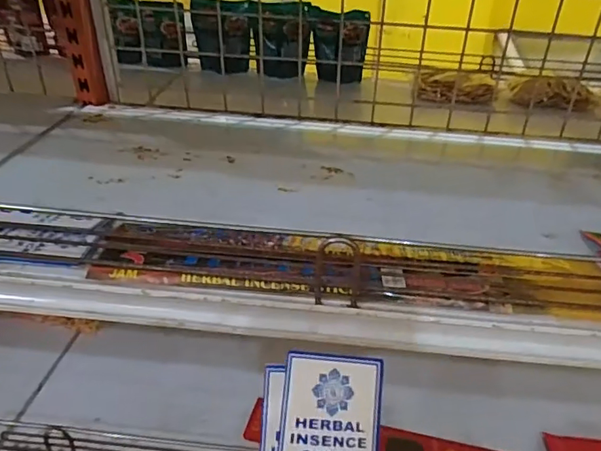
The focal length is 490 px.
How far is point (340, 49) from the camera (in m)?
0.911
